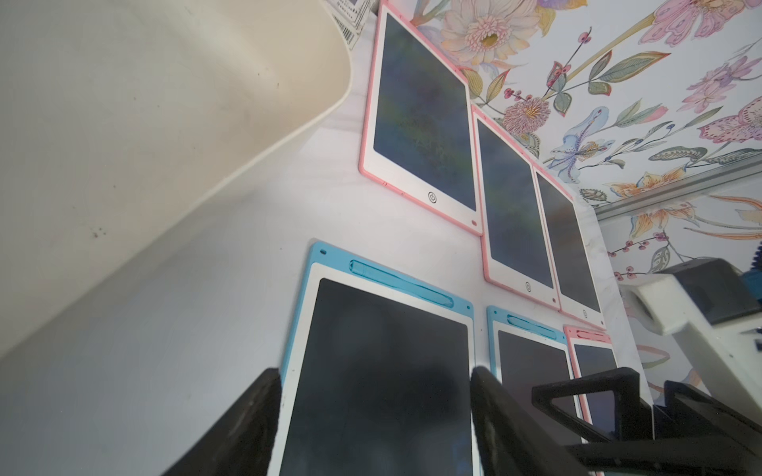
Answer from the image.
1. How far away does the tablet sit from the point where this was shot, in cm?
20.0
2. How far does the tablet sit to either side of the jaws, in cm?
right by 0.5
